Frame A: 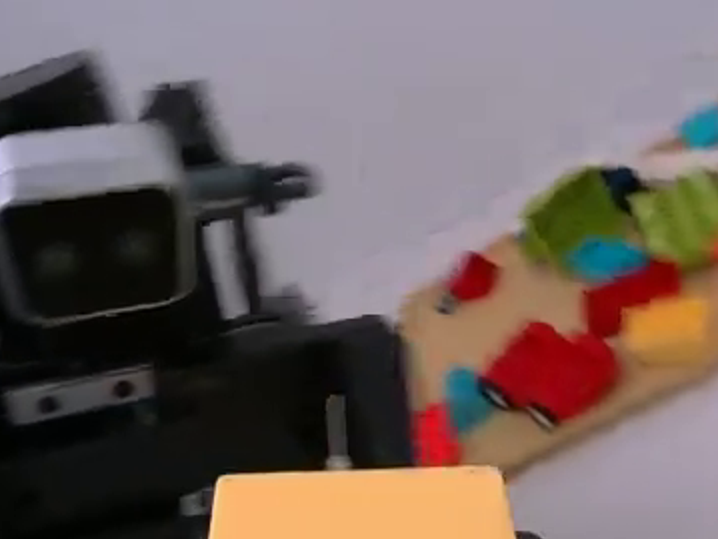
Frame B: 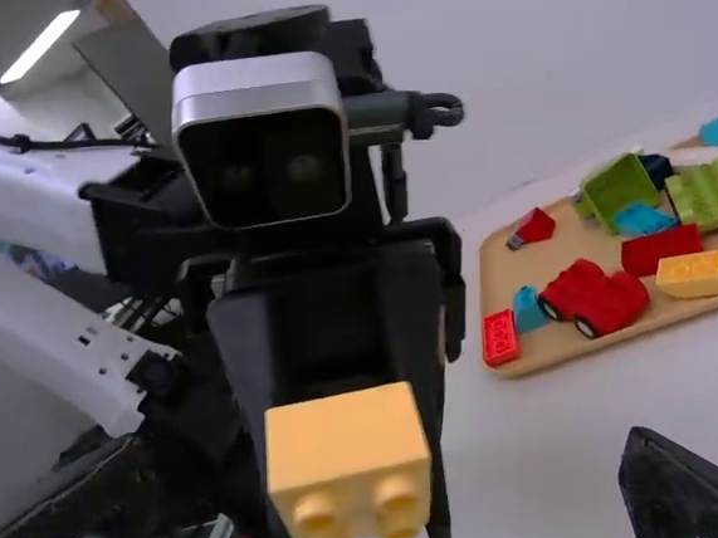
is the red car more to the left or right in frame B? right
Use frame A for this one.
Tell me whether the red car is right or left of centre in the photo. right
